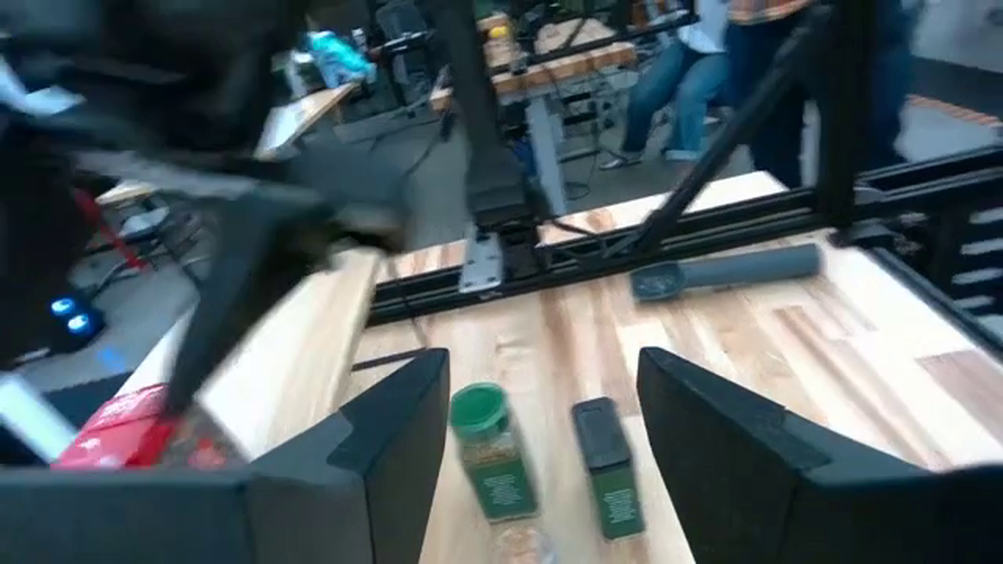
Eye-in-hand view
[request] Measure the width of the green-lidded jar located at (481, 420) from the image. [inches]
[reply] 1.6 inches
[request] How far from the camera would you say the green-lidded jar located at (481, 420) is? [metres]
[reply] 0.337 metres
